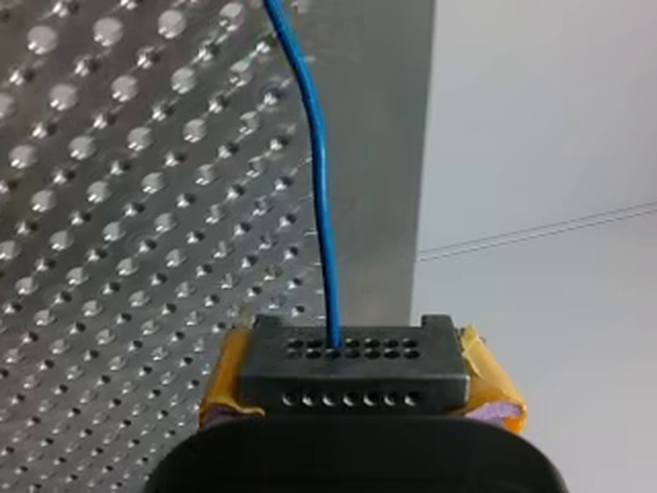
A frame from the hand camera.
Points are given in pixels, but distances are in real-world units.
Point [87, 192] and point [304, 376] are 16.3 centimeters apart.
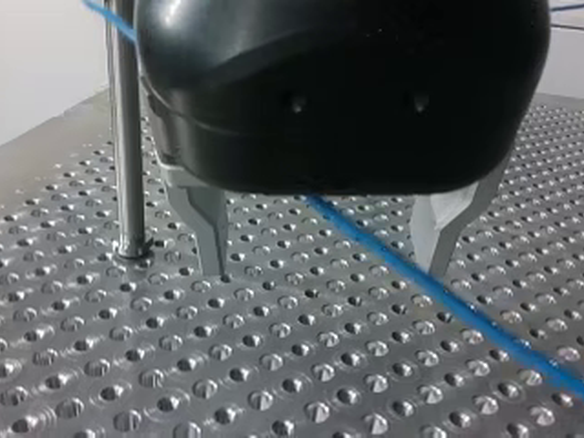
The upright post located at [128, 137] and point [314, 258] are 10.8 centimeters apart.
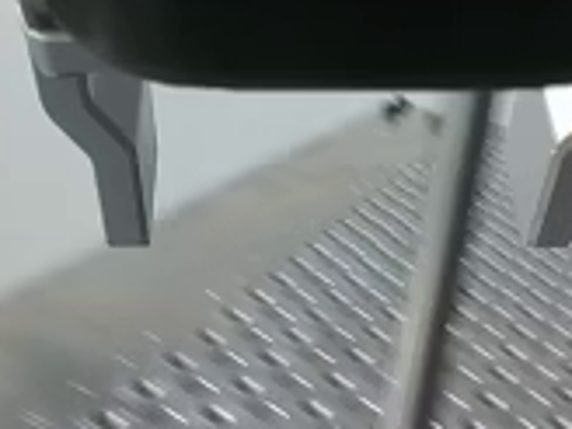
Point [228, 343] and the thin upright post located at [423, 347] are 9.5 centimeters apart.
